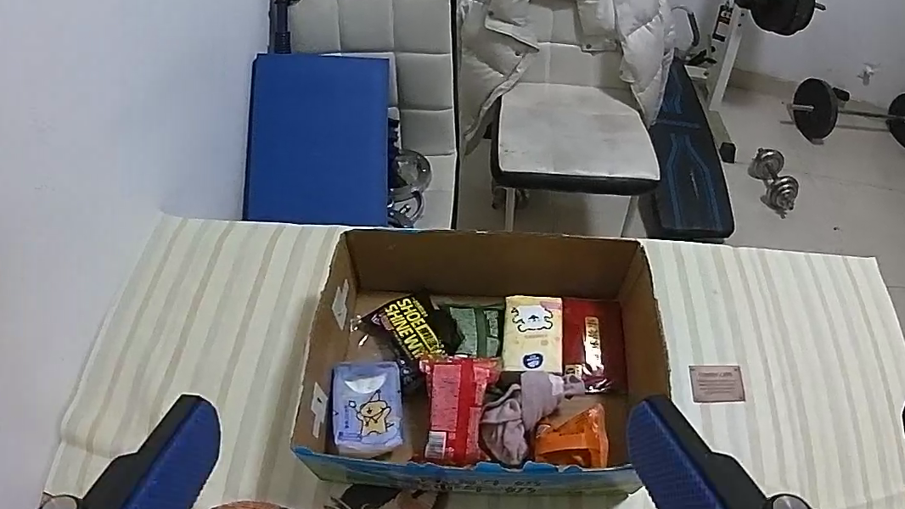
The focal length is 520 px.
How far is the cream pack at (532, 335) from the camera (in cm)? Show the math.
Actual size ≈ 6.3 cm
Opposite edges: (503, 335), (562, 335)
Size in pixels = 562 - 503 = 59 px
Distance = focal length · actual size / size in pixels = 520 · 6.3 / 59 = 55.5 cm
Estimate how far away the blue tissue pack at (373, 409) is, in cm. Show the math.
Actual size ≈ 7.3 cm
Opposite edges: (329, 409), (402, 409)
Size in pixels = 402 - 329 = 73 px
Distance = focal length · actual size / size in pixels = 520 · 7.3 / 73 = 52.0 cm
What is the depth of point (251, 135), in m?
1.000
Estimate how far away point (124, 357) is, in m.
0.577
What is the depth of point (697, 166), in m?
1.569
